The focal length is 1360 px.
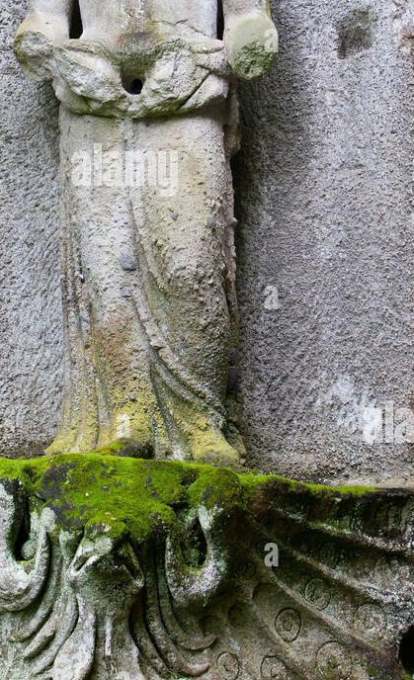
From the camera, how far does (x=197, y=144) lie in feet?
15.7

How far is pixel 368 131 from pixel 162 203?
1.02 metres

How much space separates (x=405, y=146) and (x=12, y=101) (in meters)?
1.58

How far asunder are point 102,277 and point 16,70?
1.20m

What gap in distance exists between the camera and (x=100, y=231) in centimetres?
477

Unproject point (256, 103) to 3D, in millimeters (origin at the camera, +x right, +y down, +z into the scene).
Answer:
(203, -961, 5501)

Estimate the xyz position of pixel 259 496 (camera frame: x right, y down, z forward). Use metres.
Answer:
(0.16, 0.48, 4.25)

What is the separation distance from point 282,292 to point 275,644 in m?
1.56

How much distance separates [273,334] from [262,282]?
215 millimetres

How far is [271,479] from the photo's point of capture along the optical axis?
14.1 feet

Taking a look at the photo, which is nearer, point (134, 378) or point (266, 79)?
point (134, 378)

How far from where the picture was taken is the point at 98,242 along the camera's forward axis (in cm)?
477

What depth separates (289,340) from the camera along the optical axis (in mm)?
5352

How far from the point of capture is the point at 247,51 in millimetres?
4707

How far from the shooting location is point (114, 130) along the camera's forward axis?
4851mm

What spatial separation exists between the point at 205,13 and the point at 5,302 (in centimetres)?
137

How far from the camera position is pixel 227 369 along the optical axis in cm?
485

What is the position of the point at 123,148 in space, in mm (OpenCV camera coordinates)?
(-300, -684, 4835)

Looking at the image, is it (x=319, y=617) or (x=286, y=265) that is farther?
(x=286, y=265)

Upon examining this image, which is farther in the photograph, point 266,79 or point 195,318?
point 266,79

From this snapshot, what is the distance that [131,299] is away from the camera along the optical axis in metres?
4.73
